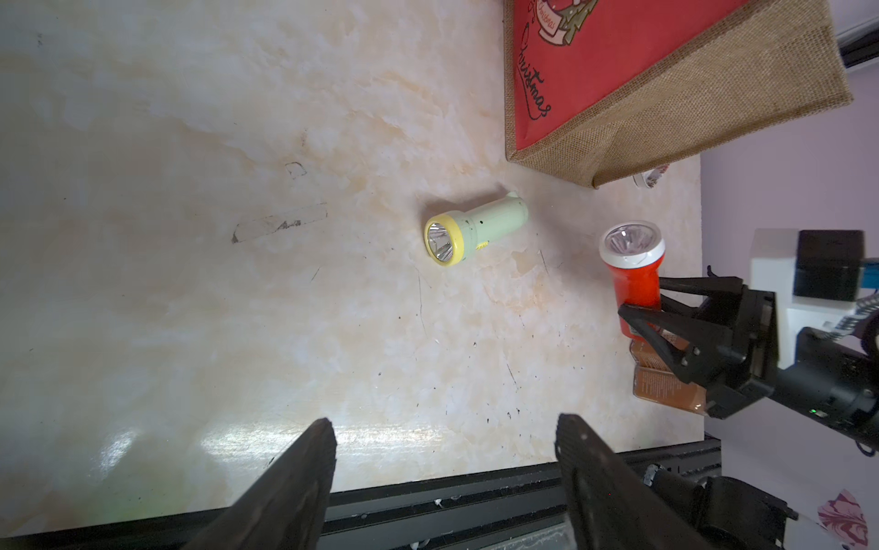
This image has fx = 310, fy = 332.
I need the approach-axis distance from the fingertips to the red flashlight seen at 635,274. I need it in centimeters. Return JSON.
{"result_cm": 16.5}
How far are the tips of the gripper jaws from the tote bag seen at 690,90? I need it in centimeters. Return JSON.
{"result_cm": 36.7}
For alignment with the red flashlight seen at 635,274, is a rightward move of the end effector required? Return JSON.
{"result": true}
